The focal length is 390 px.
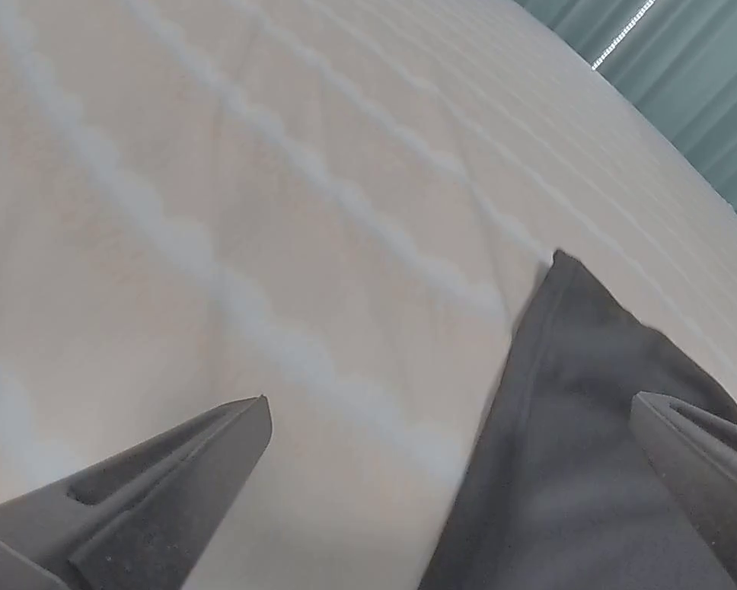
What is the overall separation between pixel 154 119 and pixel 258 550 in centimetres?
16.2

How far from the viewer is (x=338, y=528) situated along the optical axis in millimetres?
111

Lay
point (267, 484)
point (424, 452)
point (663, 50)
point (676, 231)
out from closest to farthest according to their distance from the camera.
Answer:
point (267, 484), point (424, 452), point (676, 231), point (663, 50)

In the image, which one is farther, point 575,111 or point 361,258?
point 575,111

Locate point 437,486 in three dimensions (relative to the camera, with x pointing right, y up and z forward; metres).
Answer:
(0.021, -0.065, 0.128)

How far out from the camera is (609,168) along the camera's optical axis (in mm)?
387

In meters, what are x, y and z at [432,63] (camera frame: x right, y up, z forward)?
(0.051, 0.204, 0.307)

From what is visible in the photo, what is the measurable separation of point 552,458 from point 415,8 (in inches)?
18.83

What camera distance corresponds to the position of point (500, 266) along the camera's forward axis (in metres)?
0.20

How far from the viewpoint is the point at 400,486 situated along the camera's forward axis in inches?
4.86

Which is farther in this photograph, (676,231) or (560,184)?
(676,231)

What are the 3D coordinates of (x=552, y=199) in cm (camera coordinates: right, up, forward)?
(13.8, 6.9, 26.9)

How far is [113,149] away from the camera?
0.453 ft

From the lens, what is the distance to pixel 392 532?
0.378ft

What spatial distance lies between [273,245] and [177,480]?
9.6cm

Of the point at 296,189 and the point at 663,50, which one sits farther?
the point at 663,50

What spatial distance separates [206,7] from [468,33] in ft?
1.21

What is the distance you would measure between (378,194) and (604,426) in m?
0.15

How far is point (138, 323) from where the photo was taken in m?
0.12

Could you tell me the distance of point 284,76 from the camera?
0.675 ft

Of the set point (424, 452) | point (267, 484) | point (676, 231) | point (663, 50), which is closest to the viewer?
point (267, 484)

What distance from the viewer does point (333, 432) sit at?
12.5cm

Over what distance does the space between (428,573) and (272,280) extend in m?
0.11
